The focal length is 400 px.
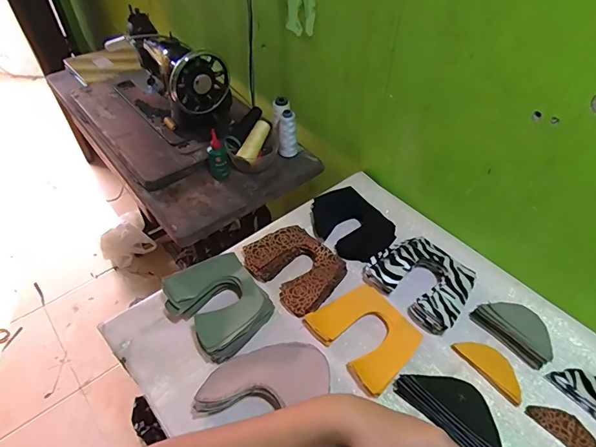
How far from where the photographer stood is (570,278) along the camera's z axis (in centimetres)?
65.6

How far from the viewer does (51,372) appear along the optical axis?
1.406m

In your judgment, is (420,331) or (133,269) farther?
(133,269)

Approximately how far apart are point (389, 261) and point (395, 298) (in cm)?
7.3

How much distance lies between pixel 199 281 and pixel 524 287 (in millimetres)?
574

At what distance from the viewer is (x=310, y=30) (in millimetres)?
869

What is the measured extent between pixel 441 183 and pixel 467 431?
17.41 inches

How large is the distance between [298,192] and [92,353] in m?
0.945

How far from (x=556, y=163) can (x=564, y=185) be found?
0.113 ft

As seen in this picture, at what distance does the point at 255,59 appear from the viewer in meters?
1.056

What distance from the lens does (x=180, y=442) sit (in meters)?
0.335

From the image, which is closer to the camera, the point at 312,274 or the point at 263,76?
the point at 312,274

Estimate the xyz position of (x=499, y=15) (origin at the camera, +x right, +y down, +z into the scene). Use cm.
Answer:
(27.8, -28.7, 55.5)

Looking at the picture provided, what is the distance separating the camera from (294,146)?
97.6 cm

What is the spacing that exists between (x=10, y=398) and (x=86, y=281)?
476mm

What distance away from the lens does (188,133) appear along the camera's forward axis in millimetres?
1002

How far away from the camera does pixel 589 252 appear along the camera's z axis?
609mm

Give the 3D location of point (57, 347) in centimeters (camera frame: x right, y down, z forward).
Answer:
(-87.2, 44.8, 145.6)

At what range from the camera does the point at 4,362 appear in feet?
4.772

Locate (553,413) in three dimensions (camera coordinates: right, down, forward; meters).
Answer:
(0.362, 0.269, 0.568)

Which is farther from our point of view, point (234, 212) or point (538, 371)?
point (234, 212)

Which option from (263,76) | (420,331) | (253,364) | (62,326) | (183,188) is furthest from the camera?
(62,326)

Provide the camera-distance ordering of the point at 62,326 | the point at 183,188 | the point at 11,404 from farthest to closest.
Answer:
the point at 62,326 → the point at 11,404 → the point at 183,188
